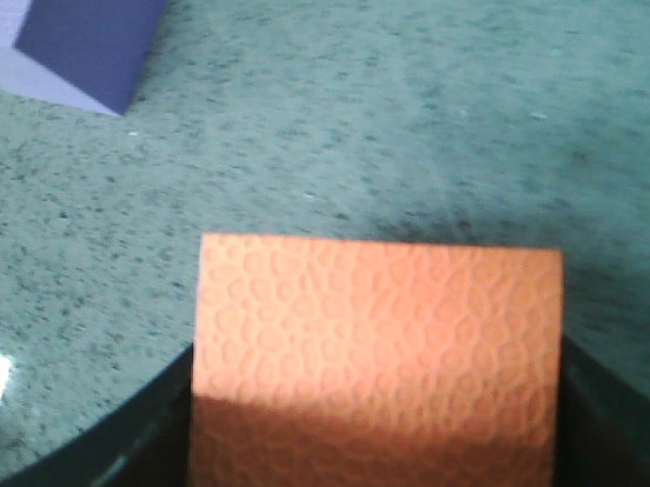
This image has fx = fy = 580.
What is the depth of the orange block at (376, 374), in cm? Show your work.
Physical size ≈ 5.2 cm
Edge pixels: (195, 367), (556, 382)
Size in the image = √((556 − 195)² + (382 − 367)²) = 361 px
Depth = focal length × physical size ÷ size in the image = 580 × 5.2 ÷ 361 = 8.4 cm
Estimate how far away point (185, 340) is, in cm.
21.3
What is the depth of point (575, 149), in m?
0.200
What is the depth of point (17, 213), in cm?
24.1
